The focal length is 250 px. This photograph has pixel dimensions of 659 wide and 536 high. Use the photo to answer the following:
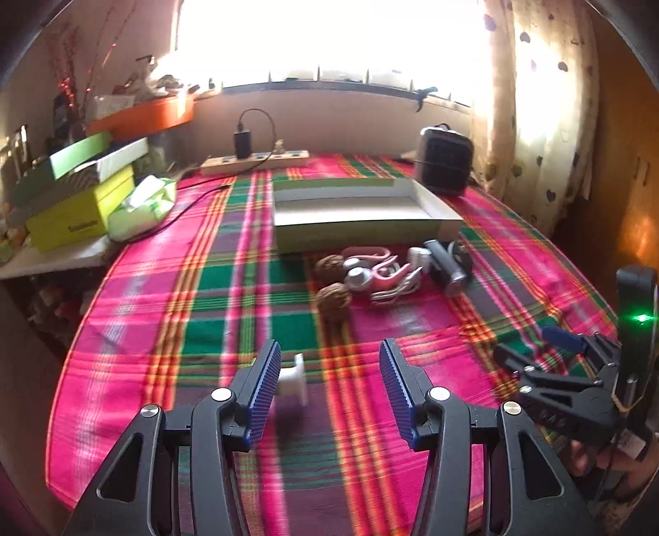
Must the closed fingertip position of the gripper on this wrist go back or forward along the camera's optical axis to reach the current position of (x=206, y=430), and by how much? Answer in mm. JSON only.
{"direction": "back", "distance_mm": 74}

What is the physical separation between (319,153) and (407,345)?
24.61 inches

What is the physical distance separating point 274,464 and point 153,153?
652 mm

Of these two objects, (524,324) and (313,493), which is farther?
(524,324)

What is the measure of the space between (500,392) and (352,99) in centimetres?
73.9

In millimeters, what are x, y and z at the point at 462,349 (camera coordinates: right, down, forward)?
(112, 58, 187)

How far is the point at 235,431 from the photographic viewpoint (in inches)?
2.47

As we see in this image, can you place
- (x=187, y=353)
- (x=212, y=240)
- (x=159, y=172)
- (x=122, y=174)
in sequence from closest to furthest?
(x=187, y=353)
(x=212, y=240)
(x=122, y=174)
(x=159, y=172)

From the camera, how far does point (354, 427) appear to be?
0.141 metres

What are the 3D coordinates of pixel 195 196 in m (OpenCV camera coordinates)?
(-0.246, -0.153, 0.401)

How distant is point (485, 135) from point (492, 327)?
1.981 ft

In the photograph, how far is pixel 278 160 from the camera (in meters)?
0.515

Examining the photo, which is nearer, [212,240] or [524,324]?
[524,324]

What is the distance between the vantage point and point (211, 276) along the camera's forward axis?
24.4 cm

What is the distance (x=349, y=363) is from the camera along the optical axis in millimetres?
178

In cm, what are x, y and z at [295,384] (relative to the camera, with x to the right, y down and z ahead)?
(-2.0, 6.0, 13.6)

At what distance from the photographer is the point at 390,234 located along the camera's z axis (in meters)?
0.285

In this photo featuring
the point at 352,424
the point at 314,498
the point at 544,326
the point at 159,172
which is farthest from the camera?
the point at 159,172

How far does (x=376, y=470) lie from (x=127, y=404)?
0.183m

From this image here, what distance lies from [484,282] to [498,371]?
121mm

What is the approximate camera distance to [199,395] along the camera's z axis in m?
0.149

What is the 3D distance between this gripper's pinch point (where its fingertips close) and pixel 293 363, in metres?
0.059

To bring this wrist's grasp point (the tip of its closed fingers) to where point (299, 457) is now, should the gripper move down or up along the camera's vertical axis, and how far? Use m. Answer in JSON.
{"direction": "down", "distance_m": 0.071}

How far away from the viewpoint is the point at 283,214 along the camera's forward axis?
1.129 feet

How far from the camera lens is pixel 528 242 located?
0.349m

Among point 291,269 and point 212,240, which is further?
point 212,240

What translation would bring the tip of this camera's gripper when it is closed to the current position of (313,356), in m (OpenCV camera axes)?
(-0.011, 0.022, 0.052)
